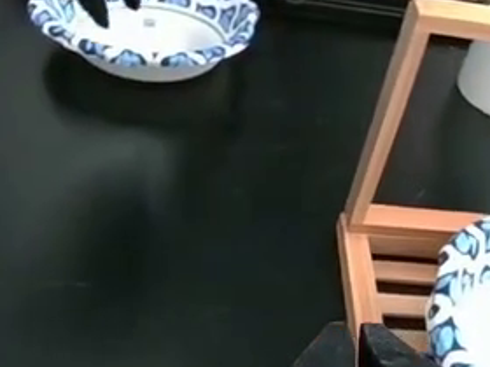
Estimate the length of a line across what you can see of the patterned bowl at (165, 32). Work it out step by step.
True size ≈ 19.2 cm
Edges: (30, 18), (258, 18)
Size in the image = 258 - 30 = 228 px
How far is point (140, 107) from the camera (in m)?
0.46
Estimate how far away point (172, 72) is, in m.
0.48
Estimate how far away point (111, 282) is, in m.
0.34
